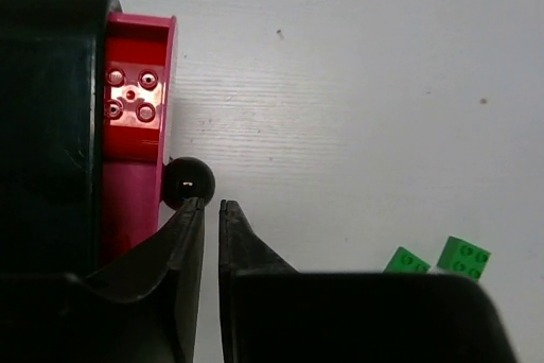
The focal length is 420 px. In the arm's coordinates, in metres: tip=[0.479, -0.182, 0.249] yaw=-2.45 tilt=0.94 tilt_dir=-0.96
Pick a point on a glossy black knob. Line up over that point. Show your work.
Glossy black knob: pixel (188, 176)
Going straight down, the gripper lands at: (194, 193)
Error right in the image ≈ -0.008 m
Error up in the image ≈ 0.013 m
Image right, in the arm's axes = (cos(yaw), sin(yaw)) = (cos(-2.45), sin(-2.45)) = (-0.770, -0.638)
Image up, in the arm's axes = (-sin(yaw), cos(yaw)) = (0.638, -0.770)
Move = error right × image right + error up × image up = -0.008 × (-0.770, -0.638) + 0.013 × (0.638, -0.770) = (0.014, -0.005) m
Target = tip + move = (0.479, -0.182) + (0.014, -0.005) = (0.493, -0.187) m
Length of the move = √(0.014² + (-0.005)²) = 0.015 m
Lined up to begin with (within 0.02 m)? 0.015 < 0.02, so yes
